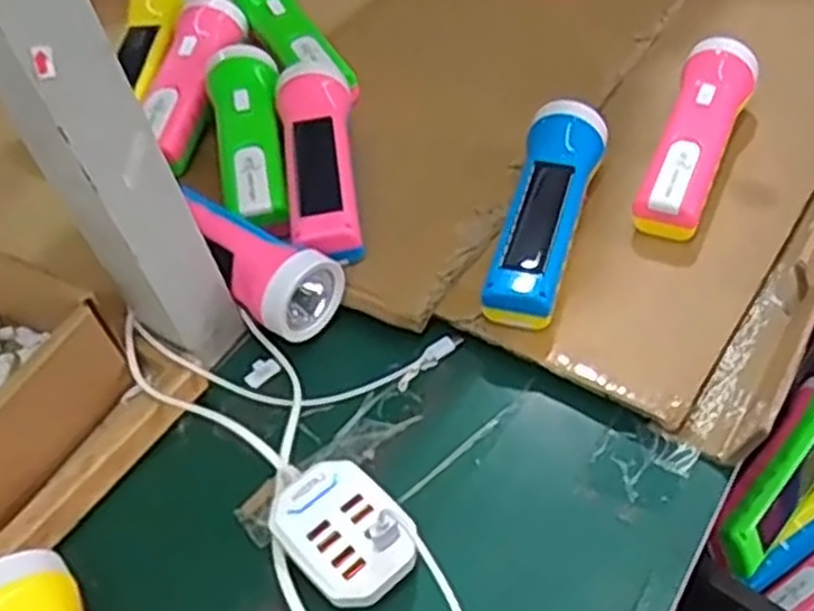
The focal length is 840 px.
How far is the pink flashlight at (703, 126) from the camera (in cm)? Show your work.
Endpoints: (735, 39), (656, 236)
Physical size ≈ 14.7 cm
Size in pixels = √((735 - 656)² + (236 - 39)²) = 212 px
Distance = focal length · physical size / size in pixels = 840 · 14.7 / 212 = 58.2 cm
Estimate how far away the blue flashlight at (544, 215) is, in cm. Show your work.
Endpoints: (578, 101), (512, 325)
Physical size ≈ 14.9 cm
Size in pixels = √((578 - 512)² + (325 - 101)²) = 234 px
Distance = focal length · physical size / size in pixels = 840 · 14.9 / 234 = 53.5 cm
